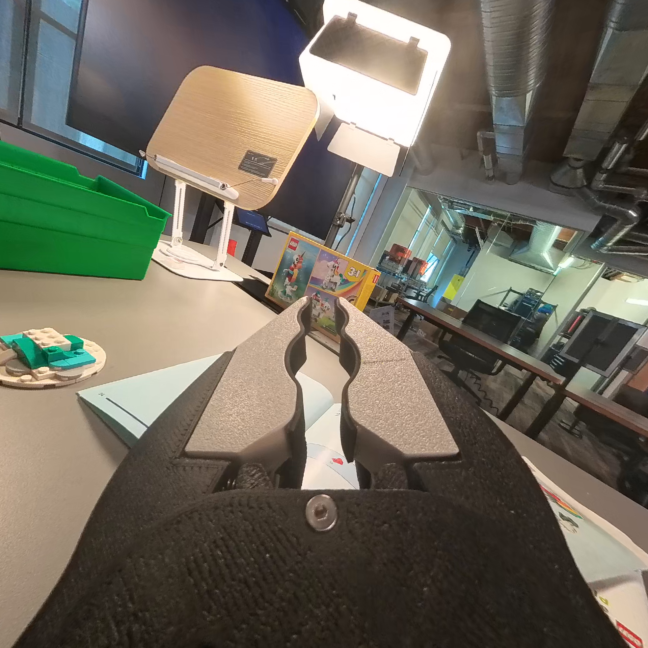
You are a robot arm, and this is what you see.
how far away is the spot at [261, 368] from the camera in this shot The spot at [261, 368] sits about 8.9cm away.
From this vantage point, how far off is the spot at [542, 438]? About 268.9cm.
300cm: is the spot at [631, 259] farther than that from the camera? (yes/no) Yes.
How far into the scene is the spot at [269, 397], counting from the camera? The spot at [269, 397] sits about 7.8cm away.
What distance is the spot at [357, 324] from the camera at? I'd estimate 11.0cm.
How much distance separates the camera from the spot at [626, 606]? 19.7cm or so.
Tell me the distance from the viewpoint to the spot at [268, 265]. Close to 368.5cm.
